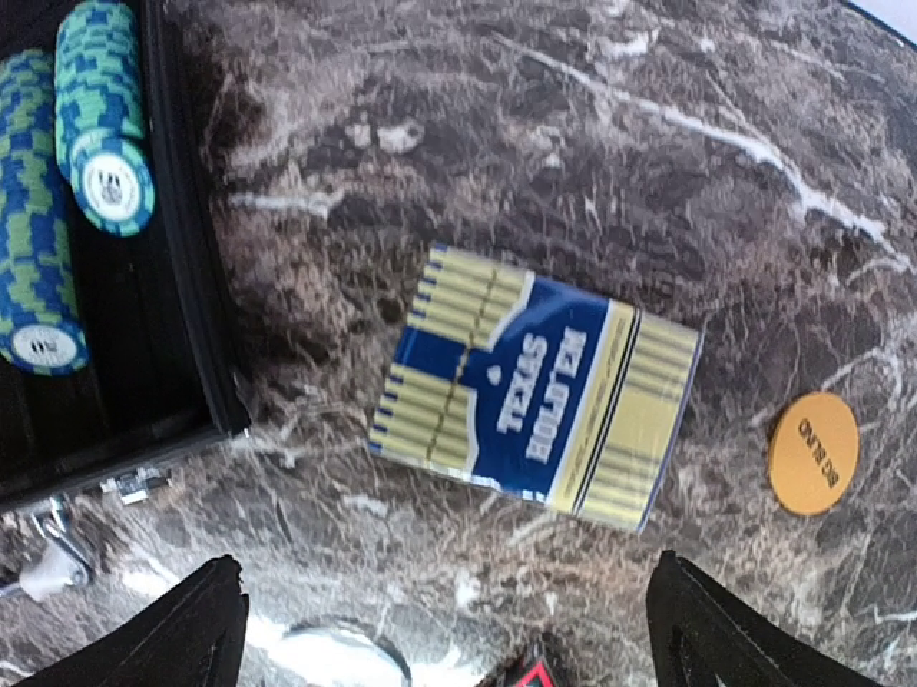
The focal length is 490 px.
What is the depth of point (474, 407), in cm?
14.2
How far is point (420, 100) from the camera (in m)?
0.170
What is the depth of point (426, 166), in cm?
16.8
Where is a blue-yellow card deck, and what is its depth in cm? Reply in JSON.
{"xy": [538, 388], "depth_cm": 14.2}
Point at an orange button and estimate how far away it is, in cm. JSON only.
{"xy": [813, 452], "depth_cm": 15.3}
